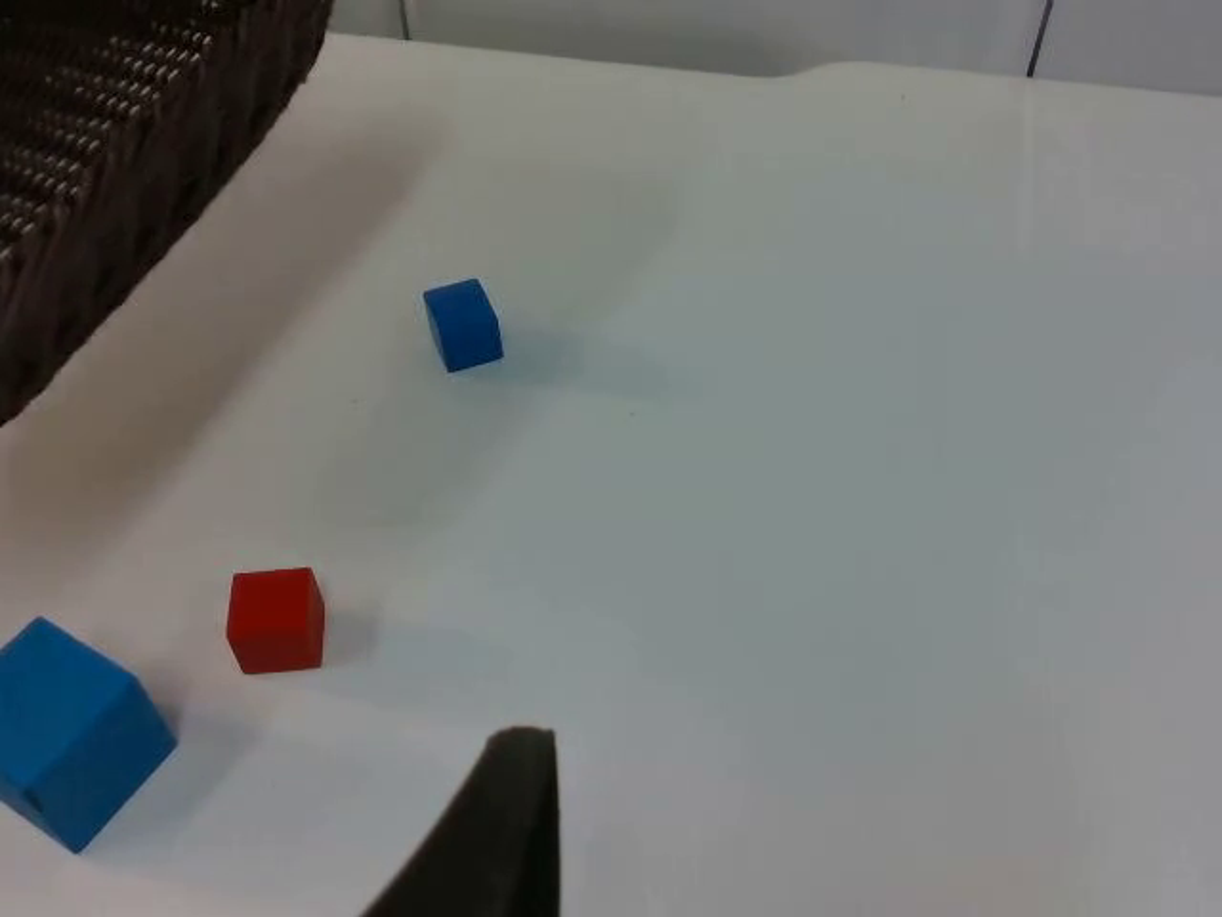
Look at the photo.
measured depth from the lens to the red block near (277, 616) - 42.8 cm.
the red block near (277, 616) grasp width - 3.5 cm.
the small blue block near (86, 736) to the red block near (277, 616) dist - 7.5 cm.
